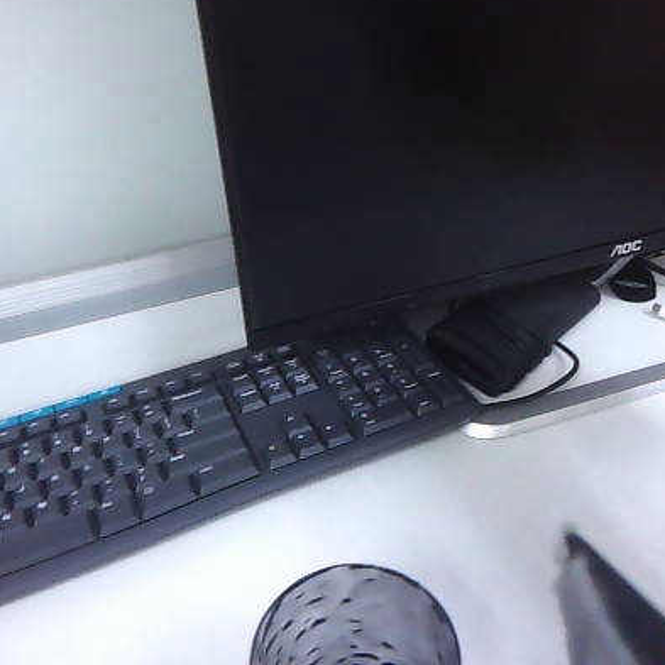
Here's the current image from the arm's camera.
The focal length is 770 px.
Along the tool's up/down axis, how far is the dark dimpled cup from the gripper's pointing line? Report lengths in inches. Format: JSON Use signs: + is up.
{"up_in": -8.3}

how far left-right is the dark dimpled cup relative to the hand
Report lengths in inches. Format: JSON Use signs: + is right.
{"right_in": 0.5}

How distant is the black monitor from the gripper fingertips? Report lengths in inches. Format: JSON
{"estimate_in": 14.9}

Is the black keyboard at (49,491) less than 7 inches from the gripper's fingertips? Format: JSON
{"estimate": false}

